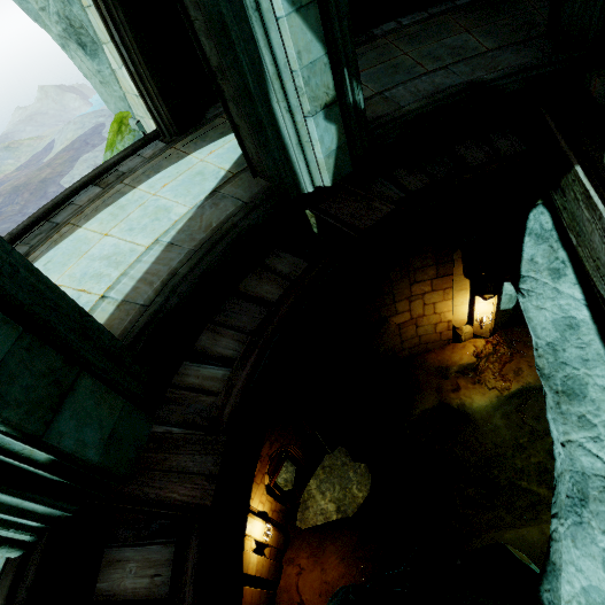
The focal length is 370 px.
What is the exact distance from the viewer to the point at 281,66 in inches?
121

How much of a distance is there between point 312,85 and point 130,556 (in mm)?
3917

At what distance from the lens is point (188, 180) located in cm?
482

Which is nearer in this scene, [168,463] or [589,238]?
[168,463]

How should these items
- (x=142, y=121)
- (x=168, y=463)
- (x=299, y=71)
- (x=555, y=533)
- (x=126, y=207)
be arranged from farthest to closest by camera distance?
(x=142, y=121) → (x=126, y=207) → (x=555, y=533) → (x=299, y=71) → (x=168, y=463)

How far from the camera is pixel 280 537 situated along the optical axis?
12.4 meters

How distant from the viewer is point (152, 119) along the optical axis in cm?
630

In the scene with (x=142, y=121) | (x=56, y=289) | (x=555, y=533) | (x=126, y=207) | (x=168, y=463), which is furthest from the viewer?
(x=142, y=121)

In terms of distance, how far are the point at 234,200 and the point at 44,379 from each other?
2.82 metres

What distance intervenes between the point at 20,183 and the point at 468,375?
5633 cm

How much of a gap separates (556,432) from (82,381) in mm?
4159

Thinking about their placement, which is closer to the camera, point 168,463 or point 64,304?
point 64,304

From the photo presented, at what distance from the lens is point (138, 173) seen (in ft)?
18.0

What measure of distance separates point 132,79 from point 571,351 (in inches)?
268

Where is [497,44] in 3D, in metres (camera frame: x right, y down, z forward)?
(2.48, -3.30, 4.70)

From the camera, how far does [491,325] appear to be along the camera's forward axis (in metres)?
11.7

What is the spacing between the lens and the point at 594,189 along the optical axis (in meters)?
3.04

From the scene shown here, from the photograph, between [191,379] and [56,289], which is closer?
[56,289]

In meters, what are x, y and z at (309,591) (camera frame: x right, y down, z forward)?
(0.18, 8.82, 11.41)

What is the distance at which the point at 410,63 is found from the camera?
202 inches

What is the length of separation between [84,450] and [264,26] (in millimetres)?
3243

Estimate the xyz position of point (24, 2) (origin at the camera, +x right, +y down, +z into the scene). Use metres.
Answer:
(-5.68, -6.12, 7.17)

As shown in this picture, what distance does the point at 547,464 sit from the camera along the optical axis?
37.2 ft
